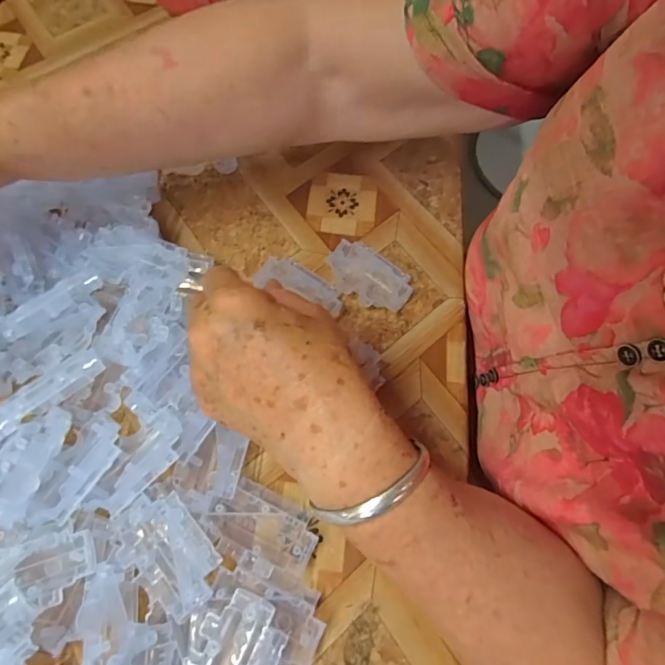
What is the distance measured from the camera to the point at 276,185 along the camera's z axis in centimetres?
41.5

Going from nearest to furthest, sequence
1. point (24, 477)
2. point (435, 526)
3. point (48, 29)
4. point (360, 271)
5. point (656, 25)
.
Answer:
point (656, 25) < point (435, 526) < point (24, 477) < point (360, 271) < point (48, 29)

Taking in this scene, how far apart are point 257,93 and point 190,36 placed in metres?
0.046

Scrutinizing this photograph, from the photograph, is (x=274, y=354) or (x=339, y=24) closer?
(x=274, y=354)

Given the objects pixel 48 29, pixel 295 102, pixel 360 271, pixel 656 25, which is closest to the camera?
pixel 656 25

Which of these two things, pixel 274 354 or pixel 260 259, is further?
pixel 260 259

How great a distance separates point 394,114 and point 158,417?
246 millimetres

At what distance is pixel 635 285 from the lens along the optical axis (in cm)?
22.9

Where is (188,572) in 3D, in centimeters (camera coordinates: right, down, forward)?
(-8.2, 13.6, 26.8)

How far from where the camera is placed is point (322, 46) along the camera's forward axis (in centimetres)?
27.7

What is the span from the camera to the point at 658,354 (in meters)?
0.217

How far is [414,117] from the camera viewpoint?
0.994 feet

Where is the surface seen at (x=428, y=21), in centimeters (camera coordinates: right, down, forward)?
(4.9, -15.8, 24.0)

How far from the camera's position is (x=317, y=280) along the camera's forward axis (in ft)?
1.195

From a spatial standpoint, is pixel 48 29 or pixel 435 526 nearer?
pixel 435 526

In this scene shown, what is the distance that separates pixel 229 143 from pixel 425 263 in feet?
0.567

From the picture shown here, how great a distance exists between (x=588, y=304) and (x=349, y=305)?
16.8cm

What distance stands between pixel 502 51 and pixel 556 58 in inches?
0.99

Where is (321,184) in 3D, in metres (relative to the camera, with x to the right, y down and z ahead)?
(-0.009, -0.130, 0.413)

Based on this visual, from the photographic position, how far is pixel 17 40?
498 millimetres

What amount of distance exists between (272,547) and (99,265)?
8.73 inches

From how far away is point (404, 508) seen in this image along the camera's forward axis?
0.223 metres

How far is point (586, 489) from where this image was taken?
0.251m
